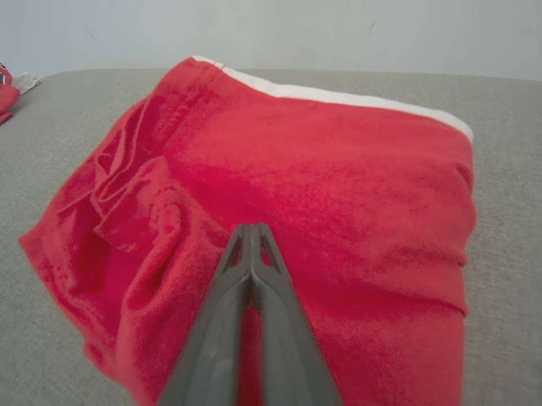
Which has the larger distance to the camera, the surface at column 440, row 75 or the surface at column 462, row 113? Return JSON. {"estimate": "surface at column 440, row 75"}
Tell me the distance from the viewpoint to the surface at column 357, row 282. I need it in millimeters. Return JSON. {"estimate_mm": 95}
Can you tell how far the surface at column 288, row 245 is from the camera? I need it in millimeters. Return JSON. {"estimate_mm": 107}
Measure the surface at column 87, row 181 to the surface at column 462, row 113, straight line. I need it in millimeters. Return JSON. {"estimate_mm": 247}
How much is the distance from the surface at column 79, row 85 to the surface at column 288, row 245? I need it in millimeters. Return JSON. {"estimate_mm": 448}
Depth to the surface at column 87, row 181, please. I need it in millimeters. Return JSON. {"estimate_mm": 131}
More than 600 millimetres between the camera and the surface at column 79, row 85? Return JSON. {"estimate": false}
